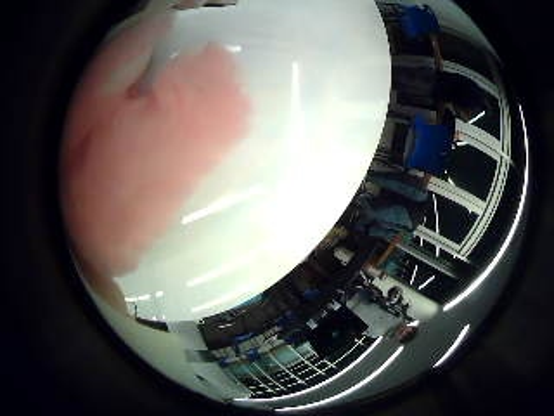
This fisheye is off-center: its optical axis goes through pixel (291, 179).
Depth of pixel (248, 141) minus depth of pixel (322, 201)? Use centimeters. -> -10.4
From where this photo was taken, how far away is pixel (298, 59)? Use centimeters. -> 9.6
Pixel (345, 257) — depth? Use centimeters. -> 159.1
